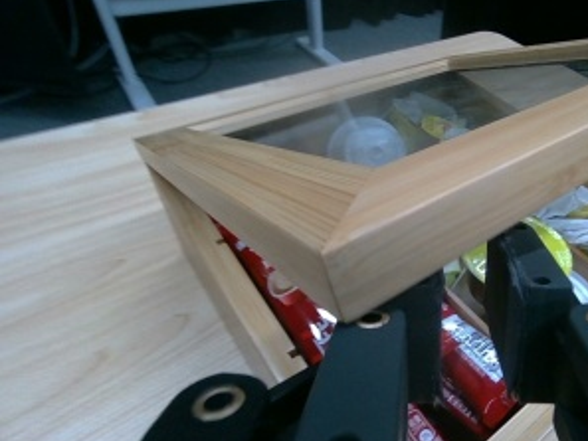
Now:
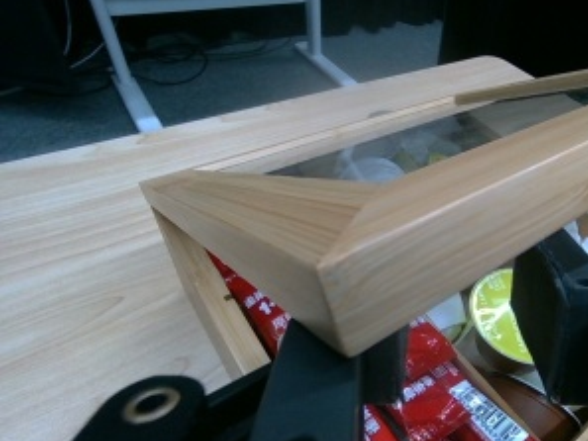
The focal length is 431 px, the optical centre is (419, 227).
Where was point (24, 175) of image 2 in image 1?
[27, 150]
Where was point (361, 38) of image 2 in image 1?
[362, 31]
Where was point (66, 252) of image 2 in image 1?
[68, 220]
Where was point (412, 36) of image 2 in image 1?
[414, 27]
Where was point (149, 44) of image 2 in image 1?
[153, 44]
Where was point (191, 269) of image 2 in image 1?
[184, 218]
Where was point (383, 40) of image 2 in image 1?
[384, 32]
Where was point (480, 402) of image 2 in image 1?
[468, 333]
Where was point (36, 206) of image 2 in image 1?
[39, 179]
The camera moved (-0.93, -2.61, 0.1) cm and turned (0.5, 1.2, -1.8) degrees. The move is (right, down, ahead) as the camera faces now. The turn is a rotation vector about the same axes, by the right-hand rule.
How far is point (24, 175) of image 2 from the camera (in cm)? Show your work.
In image 1: (27, 150)
Lens distortion: small
With the camera's turn undone = (27, 150) rotated by (-0.5, -1.2, 1.8) degrees = (13, 140)
Parallax in y = 140 − 175 = -35 px
Pixels from centre = 140 − 227 = -87 px
Depth = (focal length × move down − pixels from centre × move ahead) / parallax = (431 × (-2.61) − (-87) × 0.1) / (-35) = (-1124.91 − (-8.7)) / (-35) = -1116.21 / (-35) = 31.9 cm
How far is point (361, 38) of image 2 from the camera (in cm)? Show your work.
In image 1: (362, 31)
Lens distortion: small
With the camera's turn undone = (362, 31) rotated by (-0.5, -1.2, 1.8) degrees = (359, 33)
Parallax in y = 33 − 38 = -5 px, too small to triangulate
Depth ≈ 219.8 cm
